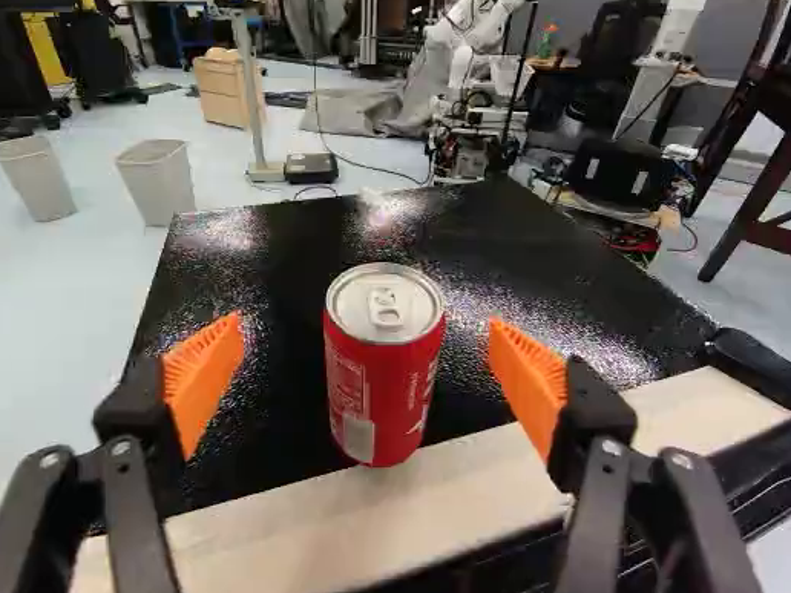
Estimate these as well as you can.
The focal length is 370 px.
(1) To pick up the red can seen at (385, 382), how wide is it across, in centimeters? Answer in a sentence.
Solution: In reality, the red can seen at (385, 382) is 5.2 centimeters wide.
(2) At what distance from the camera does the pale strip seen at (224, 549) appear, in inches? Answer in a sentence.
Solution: The distance between the lens and the pale strip seen at (224, 549) is 6.9 inches.
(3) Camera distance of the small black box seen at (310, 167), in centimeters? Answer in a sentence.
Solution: The estimated depth of the small black box seen at (310, 167) from the camera is 247.6 centimeters.
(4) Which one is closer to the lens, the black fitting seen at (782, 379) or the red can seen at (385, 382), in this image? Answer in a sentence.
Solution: Comparing how far the black fitting seen at (782, 379) and the red can seen at (385, 382) are from the camera, the nearer is the red can.
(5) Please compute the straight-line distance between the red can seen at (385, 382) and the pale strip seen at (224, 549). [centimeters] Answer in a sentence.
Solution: The 3D distance between the red can seen at (385, 382) and the pale strip seen at (224, 549) comes to 11.7 centimeters.
